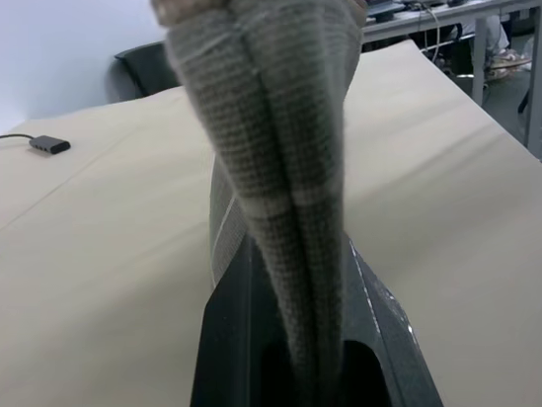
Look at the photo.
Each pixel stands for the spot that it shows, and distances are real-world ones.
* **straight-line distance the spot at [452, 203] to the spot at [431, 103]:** 17.8 cm
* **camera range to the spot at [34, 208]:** 34.8 cm
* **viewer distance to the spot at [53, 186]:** 38.9 cm
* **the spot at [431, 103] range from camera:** 36.9 cm
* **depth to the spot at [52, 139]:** 51.1 cm
